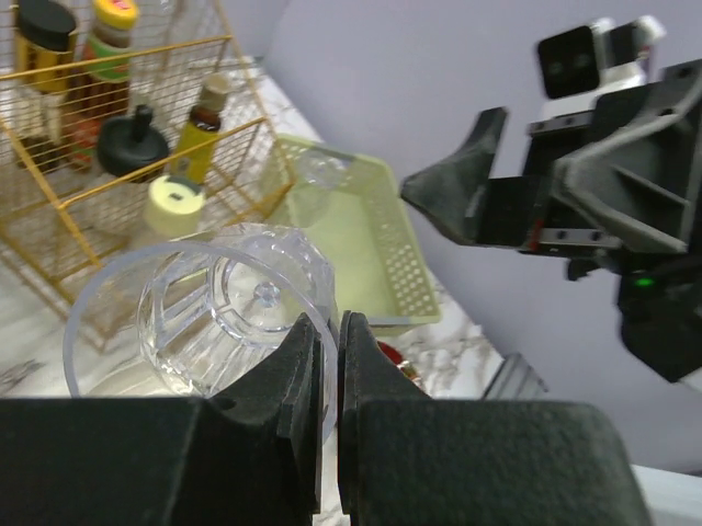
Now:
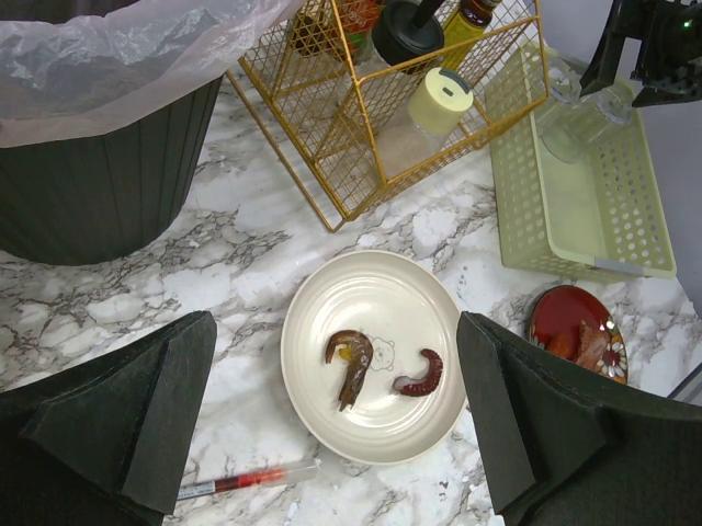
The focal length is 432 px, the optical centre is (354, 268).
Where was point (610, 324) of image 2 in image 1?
[405, 365]
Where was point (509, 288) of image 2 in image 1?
hidden
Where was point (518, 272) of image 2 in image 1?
hidden
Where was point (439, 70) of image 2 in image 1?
[165, 178]
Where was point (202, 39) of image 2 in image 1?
out of view
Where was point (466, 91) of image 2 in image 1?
[195, 193]
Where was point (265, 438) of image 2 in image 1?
out of view
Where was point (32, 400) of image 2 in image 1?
on the gripper
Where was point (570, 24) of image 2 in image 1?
[327, 112]
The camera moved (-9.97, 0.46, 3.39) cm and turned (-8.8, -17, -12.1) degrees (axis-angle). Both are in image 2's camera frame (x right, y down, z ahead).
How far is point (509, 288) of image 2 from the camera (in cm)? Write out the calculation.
Same point in image 1: hidden, so can't triangulate
Estimated depth ≈ 52.2 cm
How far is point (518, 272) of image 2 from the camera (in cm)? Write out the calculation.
Same point in image 1: hidden, so can't triangulate
Estimated depth ≈ 53.2 cm
